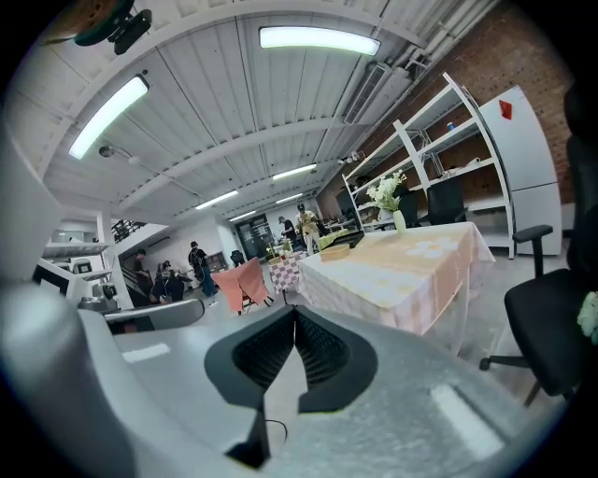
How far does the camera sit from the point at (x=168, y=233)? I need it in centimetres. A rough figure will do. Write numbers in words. Four hundred fifty-five centimetres.
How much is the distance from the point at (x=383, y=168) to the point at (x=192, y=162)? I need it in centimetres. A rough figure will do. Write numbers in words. Three hundred eighty-two centimetres.
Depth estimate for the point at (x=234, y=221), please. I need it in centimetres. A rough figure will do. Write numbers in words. Five hundred thirty-eight centimetres.
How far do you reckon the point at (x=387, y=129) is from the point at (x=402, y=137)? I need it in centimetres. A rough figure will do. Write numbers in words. One hundred five centimetres.
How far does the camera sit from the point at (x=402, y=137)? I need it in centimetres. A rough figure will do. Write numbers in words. One hundred forty-five centimetres.
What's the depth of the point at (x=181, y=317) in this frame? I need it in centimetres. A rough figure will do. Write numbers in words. Eleven centimetres.
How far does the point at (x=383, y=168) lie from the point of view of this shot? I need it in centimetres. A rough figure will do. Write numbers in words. Two hundred sixty-seven centimetres.
